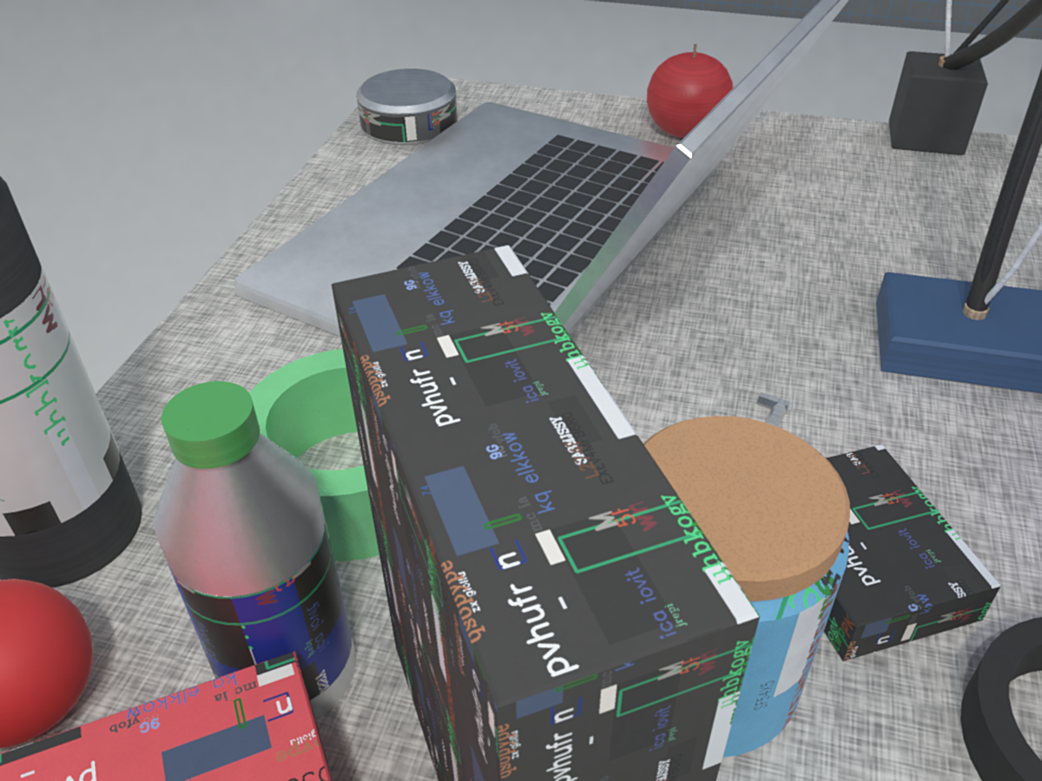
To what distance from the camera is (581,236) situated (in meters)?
0.660

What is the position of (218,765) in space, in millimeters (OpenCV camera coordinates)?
(-105, 130, 324)

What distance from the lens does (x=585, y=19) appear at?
3124 mm

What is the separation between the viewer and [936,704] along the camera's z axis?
403 mm

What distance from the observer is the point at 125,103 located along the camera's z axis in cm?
267.7

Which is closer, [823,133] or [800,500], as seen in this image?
[800,500]

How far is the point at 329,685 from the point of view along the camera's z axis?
0.395 meters

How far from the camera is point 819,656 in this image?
421 millimetres

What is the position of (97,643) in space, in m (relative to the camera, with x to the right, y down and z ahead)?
(-0.194, 0.116, 0.430)

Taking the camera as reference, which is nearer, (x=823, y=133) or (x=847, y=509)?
(x=847, y=509)

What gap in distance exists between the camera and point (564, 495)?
224 mm

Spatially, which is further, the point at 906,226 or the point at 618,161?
the point at 618,161

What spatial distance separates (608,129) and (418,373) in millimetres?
605

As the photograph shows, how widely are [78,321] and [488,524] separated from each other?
6.286ft

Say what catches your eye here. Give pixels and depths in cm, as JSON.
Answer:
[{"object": "box", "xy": [900, 563], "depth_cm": 42.4}, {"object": "can", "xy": [406, 106], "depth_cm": 77.2}]

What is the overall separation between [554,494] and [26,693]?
26.0 cm

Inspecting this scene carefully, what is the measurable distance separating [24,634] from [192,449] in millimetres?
130

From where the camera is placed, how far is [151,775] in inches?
12.68
